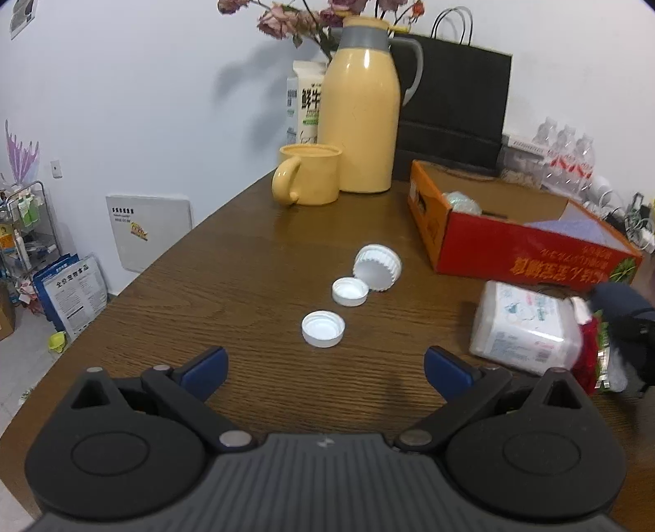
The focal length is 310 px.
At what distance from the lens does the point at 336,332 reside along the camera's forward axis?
0.215m

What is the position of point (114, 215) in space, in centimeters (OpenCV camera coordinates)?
(-82.9, -20.1, 98.1)

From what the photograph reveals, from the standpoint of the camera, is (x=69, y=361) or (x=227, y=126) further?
(x=227, y=126)

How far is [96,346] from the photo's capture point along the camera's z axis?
186mm

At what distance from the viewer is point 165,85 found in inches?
28.00

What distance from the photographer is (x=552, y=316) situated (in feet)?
0.599

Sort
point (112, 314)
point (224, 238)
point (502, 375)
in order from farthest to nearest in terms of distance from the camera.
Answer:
point (224, 238), point (112, 314), point (502, 375)

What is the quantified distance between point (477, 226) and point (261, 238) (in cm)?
23.4

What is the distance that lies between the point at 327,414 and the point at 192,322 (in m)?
0.129

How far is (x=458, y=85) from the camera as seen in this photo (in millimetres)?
507

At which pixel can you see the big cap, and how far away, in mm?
(377, 268), 256 mm

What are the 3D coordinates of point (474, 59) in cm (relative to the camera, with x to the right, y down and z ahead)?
(29.7, -42.0, 46.8)

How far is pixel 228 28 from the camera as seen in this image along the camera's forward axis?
0.607 m

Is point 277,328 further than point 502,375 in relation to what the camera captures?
Yes

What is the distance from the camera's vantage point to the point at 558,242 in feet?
0.864

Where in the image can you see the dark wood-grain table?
(254, 261)

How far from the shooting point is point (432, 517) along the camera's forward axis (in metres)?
0.036

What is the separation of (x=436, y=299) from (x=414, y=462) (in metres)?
0.235

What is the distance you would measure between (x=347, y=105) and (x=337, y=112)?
2.0 centimetres
